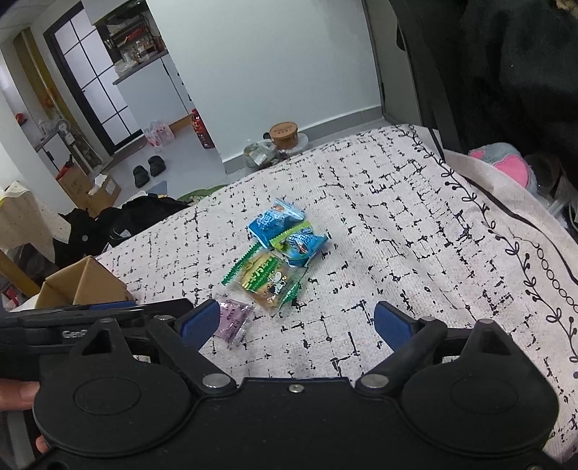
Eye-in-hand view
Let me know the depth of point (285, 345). about 9.3 in
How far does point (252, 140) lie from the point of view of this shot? about 52.1 in
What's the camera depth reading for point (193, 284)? about 12.7 in
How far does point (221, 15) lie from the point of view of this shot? about 32.8 in
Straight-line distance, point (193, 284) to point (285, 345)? about 6.0 in
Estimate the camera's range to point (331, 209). about 11.6 in
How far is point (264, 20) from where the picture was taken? about 35.2 in
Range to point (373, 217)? about 11.1 in
